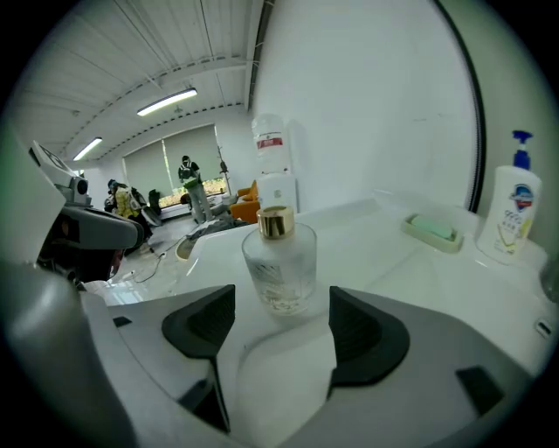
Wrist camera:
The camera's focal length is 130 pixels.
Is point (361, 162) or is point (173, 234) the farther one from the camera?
Of point (361, 162) and point (173, 234), the more distant from the viewpoint is point (173, 234).
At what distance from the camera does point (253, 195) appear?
Point (253, 195) sits 2.42 m from the camera.
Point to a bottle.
(281, 263)
